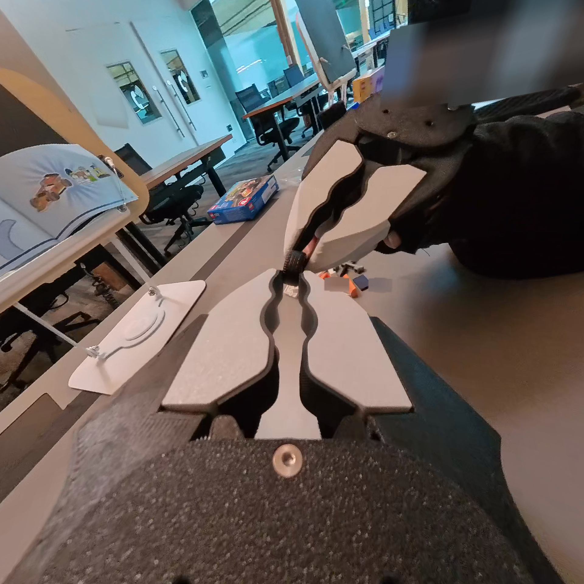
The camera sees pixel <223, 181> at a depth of 434.5 cm.
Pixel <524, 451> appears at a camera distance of 15.9 cm.
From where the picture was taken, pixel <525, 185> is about 20.6 cm away.
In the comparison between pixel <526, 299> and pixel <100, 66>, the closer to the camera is pixel <526, 299>.
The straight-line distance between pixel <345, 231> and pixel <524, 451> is 18.3 cm.
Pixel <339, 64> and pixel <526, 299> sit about 110.3 cm from each other.
